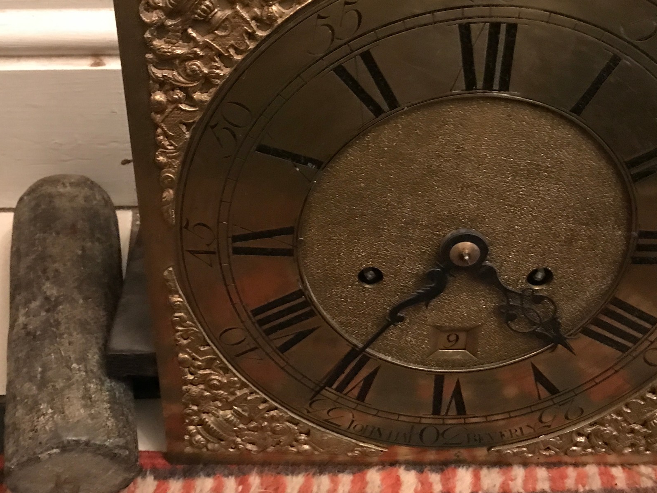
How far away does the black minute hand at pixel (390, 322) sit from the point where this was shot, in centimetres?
59.8 centimetres
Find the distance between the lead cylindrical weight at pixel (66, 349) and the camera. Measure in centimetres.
63.4 centimetres
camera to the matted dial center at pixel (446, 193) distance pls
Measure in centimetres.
56.4 centimetres
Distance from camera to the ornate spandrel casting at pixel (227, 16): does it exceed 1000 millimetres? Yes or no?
No
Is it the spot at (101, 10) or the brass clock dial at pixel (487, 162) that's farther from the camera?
The spot at (101, 10)
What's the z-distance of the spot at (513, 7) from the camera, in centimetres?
51.6 centimetres
